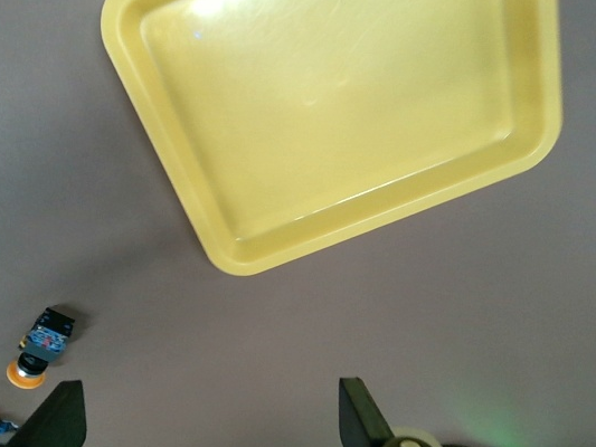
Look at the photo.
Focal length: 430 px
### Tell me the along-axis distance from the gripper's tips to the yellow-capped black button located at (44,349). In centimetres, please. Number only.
26.0

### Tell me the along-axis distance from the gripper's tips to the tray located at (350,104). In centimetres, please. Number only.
23.2

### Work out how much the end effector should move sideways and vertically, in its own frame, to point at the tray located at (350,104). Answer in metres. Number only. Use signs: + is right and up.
(+0.109, +0.144)

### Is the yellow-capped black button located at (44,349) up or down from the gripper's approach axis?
down

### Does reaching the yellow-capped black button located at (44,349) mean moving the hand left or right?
left

